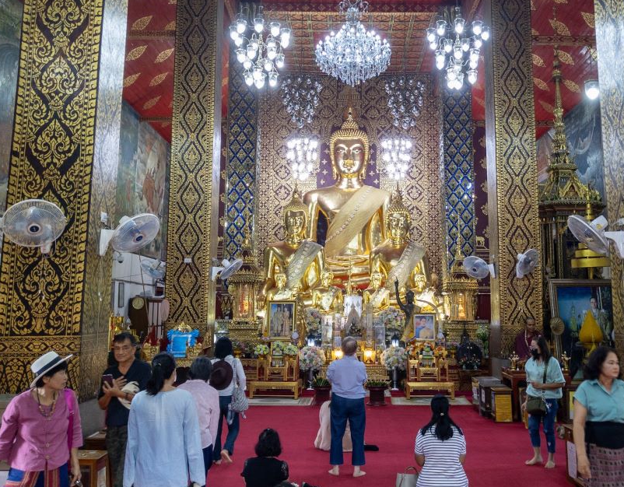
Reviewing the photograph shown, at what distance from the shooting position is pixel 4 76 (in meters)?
9.05

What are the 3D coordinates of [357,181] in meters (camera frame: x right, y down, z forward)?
(1.14, -1.55, 14.41)

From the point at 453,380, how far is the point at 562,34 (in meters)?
7.12

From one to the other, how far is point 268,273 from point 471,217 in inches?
202

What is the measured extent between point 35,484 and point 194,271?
5598 mm

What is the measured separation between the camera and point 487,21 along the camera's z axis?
9081mm

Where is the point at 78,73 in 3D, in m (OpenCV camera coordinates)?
(-1.86, -1.36, 4.62)

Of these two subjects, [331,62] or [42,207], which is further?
[331,62]

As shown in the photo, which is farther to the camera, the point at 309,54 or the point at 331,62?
the point at 309,54

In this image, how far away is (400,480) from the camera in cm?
417

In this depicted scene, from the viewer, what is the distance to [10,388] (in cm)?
420

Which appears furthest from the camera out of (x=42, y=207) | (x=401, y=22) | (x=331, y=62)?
(x=401, y=22)

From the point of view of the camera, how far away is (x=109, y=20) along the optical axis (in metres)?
4.87

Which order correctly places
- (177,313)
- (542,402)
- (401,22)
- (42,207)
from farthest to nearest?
(401,22) → (177,313) → (542,402) → (42,207)

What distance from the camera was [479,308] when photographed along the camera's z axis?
13.8 m

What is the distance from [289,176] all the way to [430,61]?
4.73 metres

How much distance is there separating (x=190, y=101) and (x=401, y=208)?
6297 mm

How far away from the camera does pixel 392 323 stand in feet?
34.5

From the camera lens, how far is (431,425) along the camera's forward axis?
3882 millimetres

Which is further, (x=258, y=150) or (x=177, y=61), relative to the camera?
(x=258, y=150)

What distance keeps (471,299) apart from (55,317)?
335 inches

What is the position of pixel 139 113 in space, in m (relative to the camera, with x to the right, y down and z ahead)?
(-4.48, -3.38, 14.99)

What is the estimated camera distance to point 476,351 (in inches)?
369
